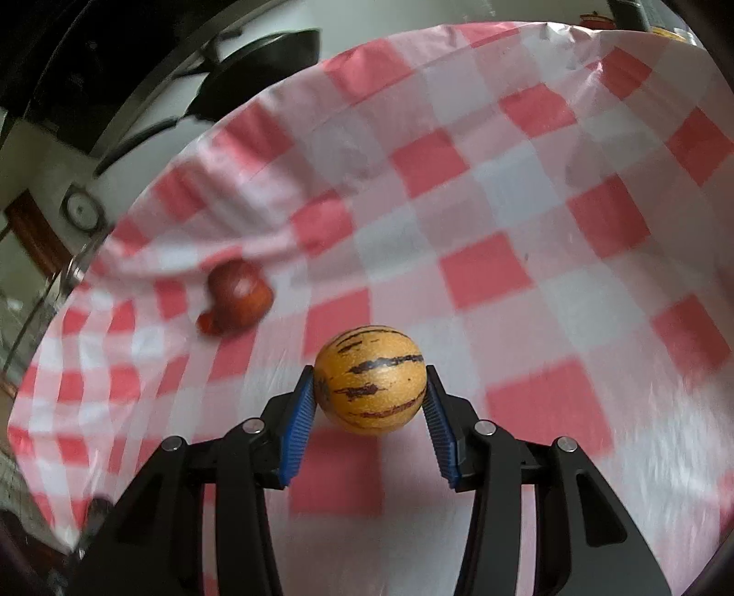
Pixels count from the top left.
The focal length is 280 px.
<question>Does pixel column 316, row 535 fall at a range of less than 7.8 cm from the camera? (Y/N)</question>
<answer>N</answer>
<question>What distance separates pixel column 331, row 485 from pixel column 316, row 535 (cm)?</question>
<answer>around 3.1 cm</answer>
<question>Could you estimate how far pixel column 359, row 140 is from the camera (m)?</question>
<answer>around 0.206 m</answer>
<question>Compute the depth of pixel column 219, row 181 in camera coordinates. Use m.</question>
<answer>around 0.210 m</answer>
